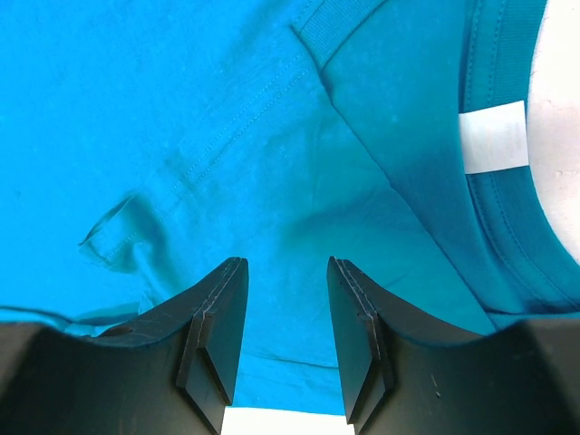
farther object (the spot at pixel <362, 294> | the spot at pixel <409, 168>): The spot at pixel <409, 168>
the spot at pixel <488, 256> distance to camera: 15.8cm
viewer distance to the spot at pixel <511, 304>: 16.2cm
